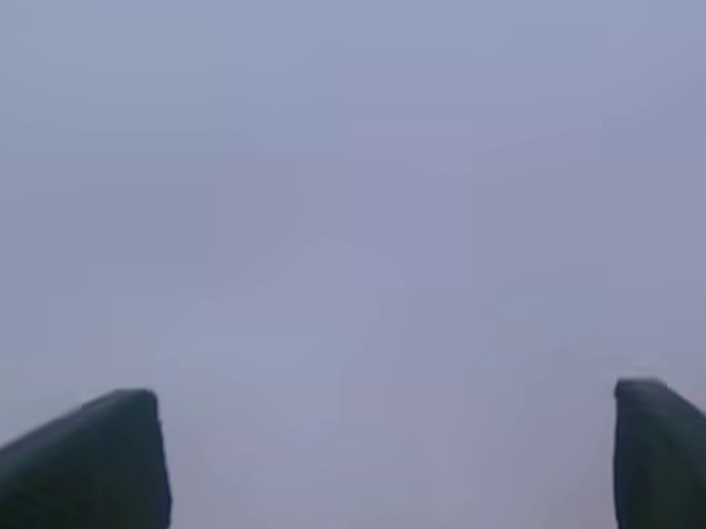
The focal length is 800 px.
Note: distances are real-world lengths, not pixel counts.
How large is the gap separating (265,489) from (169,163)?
151 millimetres

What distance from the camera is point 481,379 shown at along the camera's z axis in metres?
0.308

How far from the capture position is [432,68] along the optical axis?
0.724 ft

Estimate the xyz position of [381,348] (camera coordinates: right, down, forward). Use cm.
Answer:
(1.1, 3.0, 28.7)

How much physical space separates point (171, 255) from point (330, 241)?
46mm

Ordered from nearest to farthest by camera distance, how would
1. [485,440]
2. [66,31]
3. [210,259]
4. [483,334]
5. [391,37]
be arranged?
[66,31], [391,37], [210,259], [483,334], [485,440]

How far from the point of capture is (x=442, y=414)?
314 mm

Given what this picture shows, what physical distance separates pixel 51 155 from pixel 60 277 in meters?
0.039

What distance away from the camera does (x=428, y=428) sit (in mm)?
317

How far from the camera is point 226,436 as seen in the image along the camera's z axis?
293mm

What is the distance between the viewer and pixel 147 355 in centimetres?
25.9

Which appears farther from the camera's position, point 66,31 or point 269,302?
point 269,302

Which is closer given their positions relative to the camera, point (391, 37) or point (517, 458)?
point (391, 37)

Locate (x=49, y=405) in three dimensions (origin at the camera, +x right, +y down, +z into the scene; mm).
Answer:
(-91, 43, 261)

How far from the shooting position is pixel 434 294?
27.7 centimetres

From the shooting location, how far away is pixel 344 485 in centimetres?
32.7

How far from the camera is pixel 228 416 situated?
11.30 inches

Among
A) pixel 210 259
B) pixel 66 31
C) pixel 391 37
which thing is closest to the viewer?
pixel 66 31

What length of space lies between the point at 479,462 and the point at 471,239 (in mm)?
119

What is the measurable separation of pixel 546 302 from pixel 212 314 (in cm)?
12.0

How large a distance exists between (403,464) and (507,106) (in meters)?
0.162

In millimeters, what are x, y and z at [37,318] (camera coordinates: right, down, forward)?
(-87, 15, 239)

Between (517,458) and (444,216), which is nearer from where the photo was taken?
(444,216)
